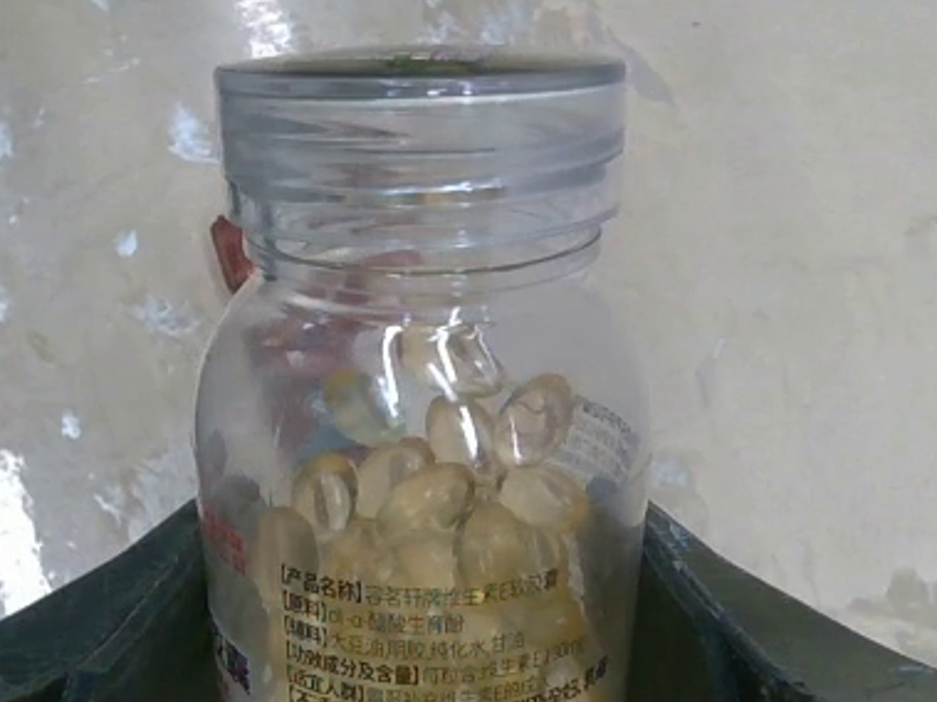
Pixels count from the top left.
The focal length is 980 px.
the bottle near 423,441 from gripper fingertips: 52 mm.
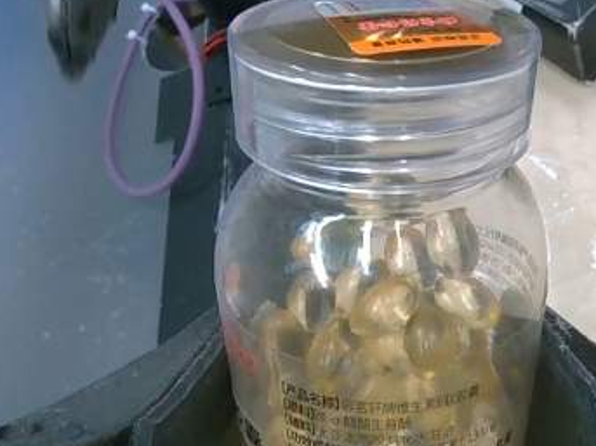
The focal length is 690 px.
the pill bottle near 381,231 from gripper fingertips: 69 mm.
